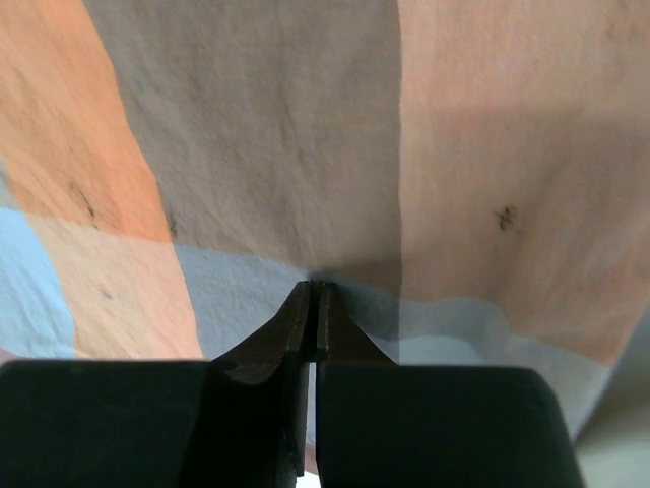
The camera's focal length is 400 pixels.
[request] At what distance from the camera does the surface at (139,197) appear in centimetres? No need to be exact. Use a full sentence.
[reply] The surface at (139,197) is at a depth of 15 cm.
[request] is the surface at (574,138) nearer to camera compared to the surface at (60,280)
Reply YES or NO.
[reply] YES
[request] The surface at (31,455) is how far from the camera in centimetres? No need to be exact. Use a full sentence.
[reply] The surface at (31,455) lies at roughly 3 cm from the camera.
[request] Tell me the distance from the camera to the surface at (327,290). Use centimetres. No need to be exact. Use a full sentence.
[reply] The z-distance from the camera to the surface at (327,290) is 13 cm.
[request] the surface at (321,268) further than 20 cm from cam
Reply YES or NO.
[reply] NO
